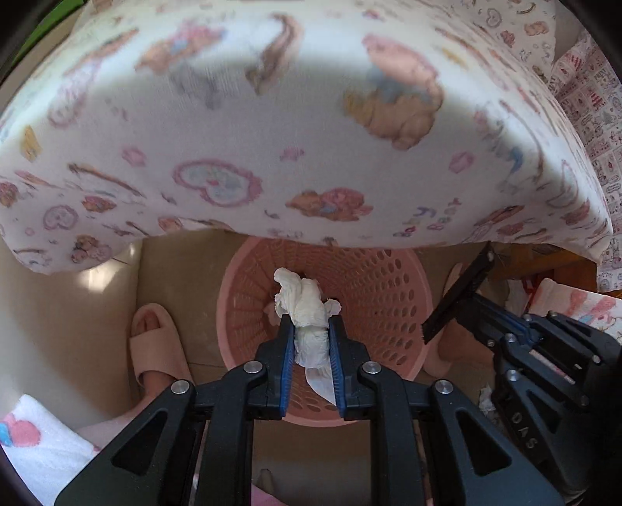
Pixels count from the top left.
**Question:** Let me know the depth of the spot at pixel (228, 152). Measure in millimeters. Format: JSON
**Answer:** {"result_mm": 62}

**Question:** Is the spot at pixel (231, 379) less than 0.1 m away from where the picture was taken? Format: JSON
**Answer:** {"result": true}

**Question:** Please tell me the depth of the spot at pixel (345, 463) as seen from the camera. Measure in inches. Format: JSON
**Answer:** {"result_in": 15.2}

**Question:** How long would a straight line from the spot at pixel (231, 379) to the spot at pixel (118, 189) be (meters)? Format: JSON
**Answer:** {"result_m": 0.087}

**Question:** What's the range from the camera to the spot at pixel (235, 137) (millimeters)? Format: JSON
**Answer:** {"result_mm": 57}

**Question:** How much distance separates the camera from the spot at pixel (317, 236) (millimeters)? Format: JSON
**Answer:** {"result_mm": 125}

